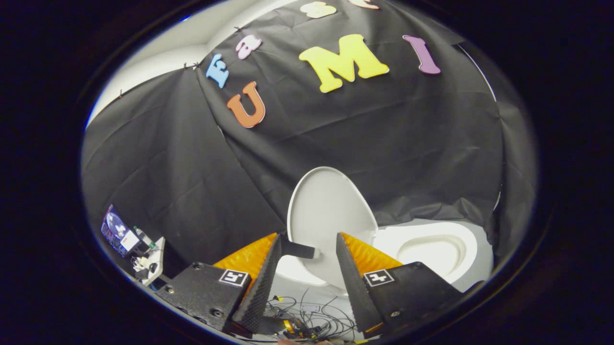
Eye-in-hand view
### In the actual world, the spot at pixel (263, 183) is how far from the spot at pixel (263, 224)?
16.7 inches.

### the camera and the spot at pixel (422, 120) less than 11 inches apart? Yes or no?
No.

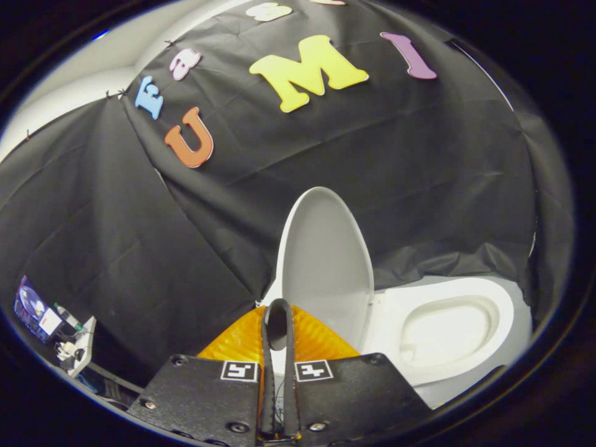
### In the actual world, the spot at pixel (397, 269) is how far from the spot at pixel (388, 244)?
7.9 inches.

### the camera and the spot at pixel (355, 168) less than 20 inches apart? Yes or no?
No.

